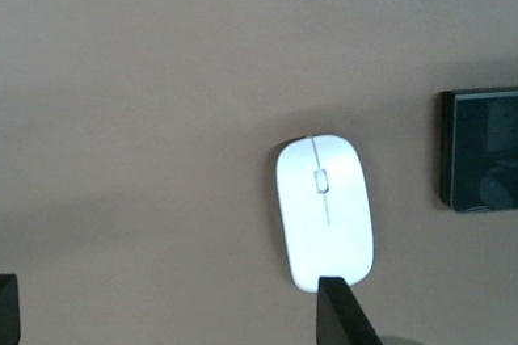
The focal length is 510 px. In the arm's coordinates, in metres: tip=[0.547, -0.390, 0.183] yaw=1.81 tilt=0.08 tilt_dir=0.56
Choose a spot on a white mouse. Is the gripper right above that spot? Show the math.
White mouse: pixel (321, 190)
Going straight down, the gripper lands at: (177, 159)
Offset right in the picture: about 0.093 m
Offset up in the picture: about -0.019 m
Picture right, in the arm's axes = (cos(yaw), sin(yaw)) = (cos(1.81), sin(1.81)) = (-0.237, 0.972)
Picture up, in the arm's axes = (-sin(yaw), cos(yaw)) = (-0.972, -0.237)
Move = offset right * picture right + offset up * picture up = 0.093 * (-0.237, 0.972) + (-0.019) * (-0.972, -0.237) = (-0.004, 0.095) m
New position = tip + move = (0.547, -0.390) + (-0.004, 0.095) = (0.543, -0.295) m
Distance to move = sqrt((-0.004)^2 + 0.095^2) = 0.095 m
Lined up (within 0.02 m)? 0.095 >= 0.02, so no
